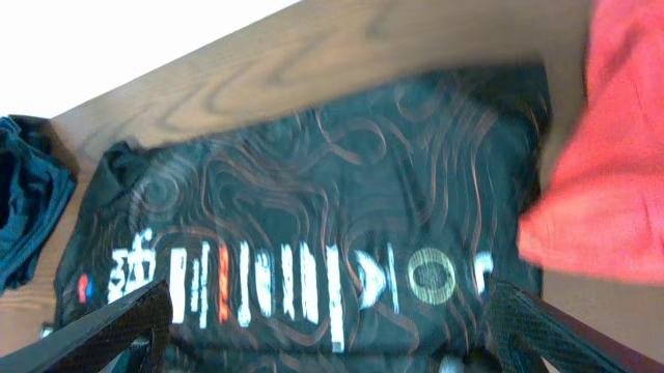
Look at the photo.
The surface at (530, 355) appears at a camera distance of 8.1 cm.
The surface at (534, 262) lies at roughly 27.1 cm from the camera.
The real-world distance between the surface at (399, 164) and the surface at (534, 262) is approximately 14.2 cm.
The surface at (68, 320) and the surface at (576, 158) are 67.3 cm apart.
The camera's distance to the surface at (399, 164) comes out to 33.3 cm.
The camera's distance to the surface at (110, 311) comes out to 7.3 cm.
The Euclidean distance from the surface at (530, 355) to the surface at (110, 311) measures 9.8 cm.
